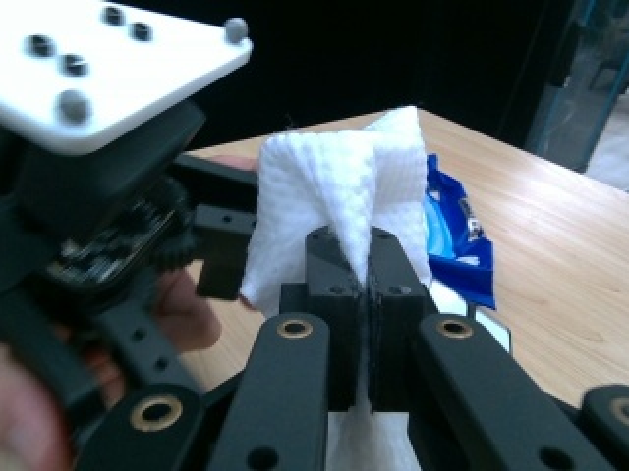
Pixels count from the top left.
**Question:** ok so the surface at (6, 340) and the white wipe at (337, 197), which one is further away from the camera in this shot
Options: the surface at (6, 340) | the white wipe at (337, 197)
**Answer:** the white wipe at (337, 197)

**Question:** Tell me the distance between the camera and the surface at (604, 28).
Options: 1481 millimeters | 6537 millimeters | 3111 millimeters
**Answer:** 1481 millimeters

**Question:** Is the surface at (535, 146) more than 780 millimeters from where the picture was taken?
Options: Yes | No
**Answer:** Yes

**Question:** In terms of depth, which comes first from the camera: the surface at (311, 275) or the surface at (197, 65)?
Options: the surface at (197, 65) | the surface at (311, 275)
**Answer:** the surface at (197, 65)

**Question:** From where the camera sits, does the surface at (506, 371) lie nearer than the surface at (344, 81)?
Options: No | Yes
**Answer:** Yes

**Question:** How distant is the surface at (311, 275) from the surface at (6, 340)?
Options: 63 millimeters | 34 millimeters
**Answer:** 63 millimeters

